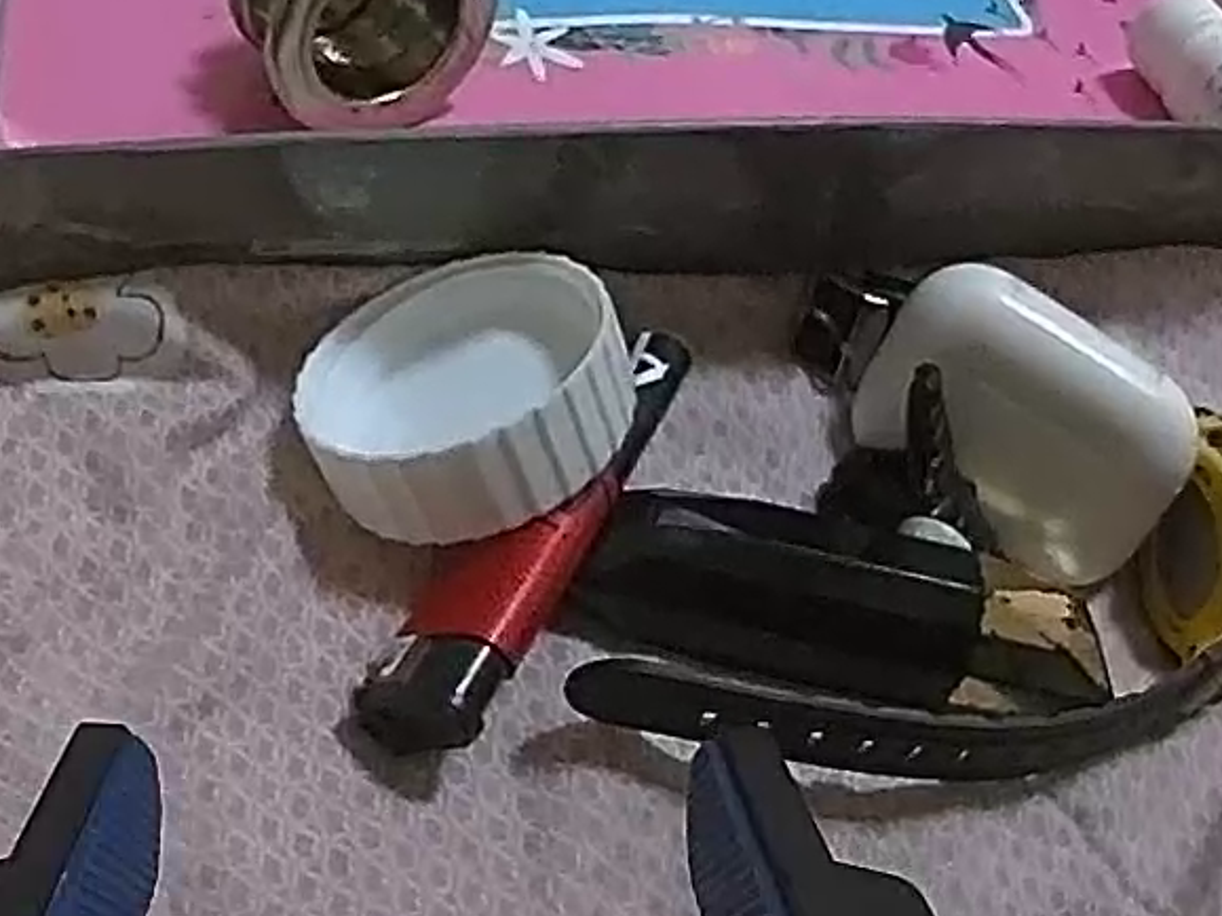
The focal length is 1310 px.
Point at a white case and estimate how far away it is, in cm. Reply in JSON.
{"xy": [1039, 429], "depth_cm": 20.3}
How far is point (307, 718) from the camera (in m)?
0.18
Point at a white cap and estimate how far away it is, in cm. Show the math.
Pixel: (469, 397)
Endpoints: (319, 472), (626, 327)
Size in pixels = sqrt((626 - 319)^2 + (472 - 327)^2) = 340 px
Actual size: about 4.9 cm
Distance from the camera = focal length * actual size / size in pixels = 1310 * 4.9 / 340 = 18.9 cm
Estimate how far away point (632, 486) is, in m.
0.21
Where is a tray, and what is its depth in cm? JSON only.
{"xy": [627, 197], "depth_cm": 21.0}
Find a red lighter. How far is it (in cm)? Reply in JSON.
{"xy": [480, 621], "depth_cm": 17.8}
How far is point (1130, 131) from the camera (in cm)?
21.0
